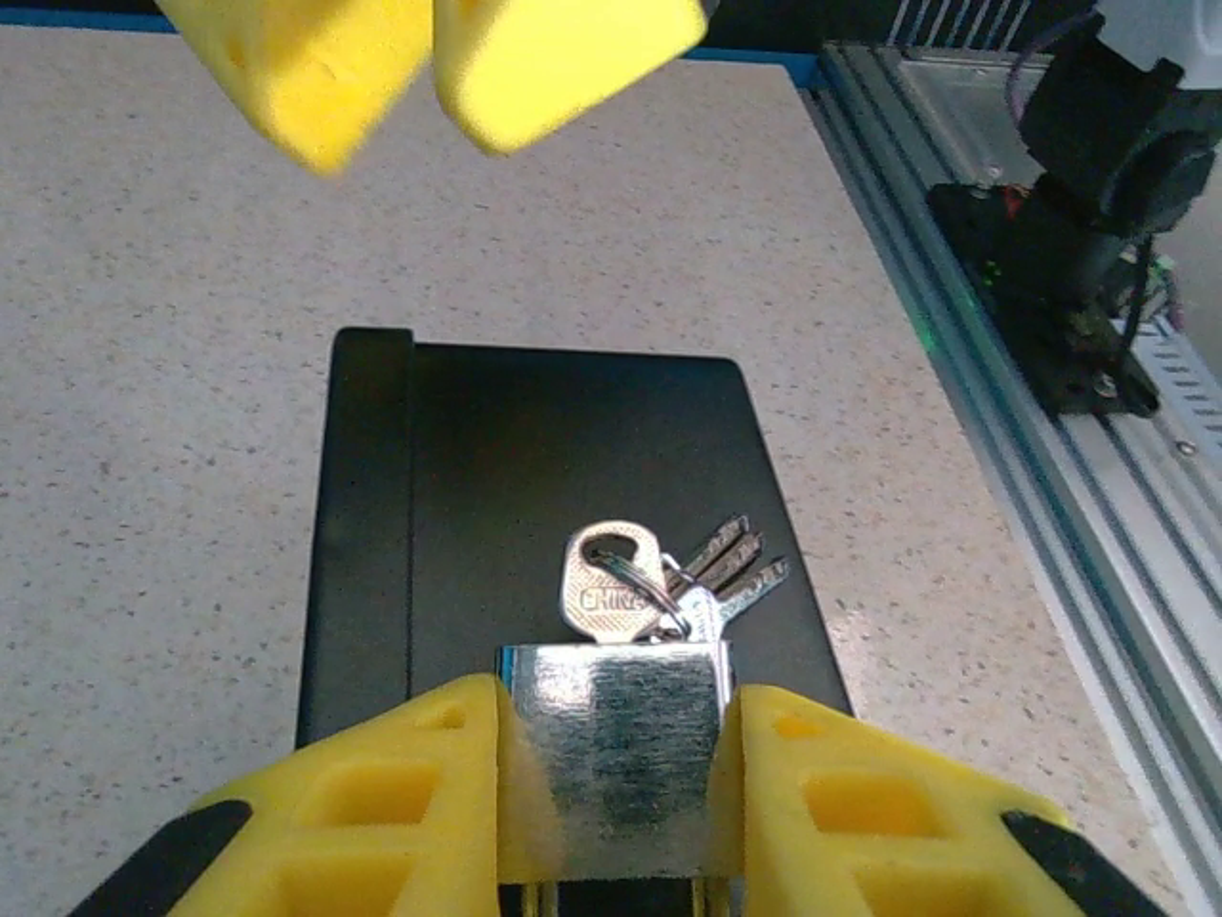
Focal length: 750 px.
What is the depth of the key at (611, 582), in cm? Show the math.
Physical span ≈ 1.4 cm
Opposite edges: (562, 596), (662, 568)
Apparent span = √((662 - 562)² + (596 - 568)²) = 104 px
Distance = focal length · physical span / apparent span = 750 · 1.4 / 104 = 10.1 cm
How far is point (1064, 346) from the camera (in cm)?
42.7
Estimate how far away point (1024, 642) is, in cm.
32.5
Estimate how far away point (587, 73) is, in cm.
10.3
